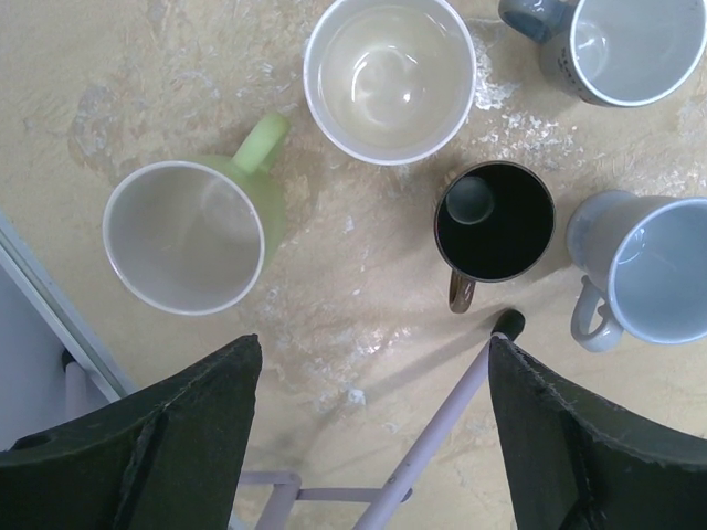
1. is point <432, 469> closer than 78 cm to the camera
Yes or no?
yes
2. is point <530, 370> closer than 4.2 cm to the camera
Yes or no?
no
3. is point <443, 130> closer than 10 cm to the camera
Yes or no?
no
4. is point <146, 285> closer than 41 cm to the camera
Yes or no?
yes
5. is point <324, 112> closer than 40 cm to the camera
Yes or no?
yes
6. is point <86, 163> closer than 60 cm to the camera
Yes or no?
yes
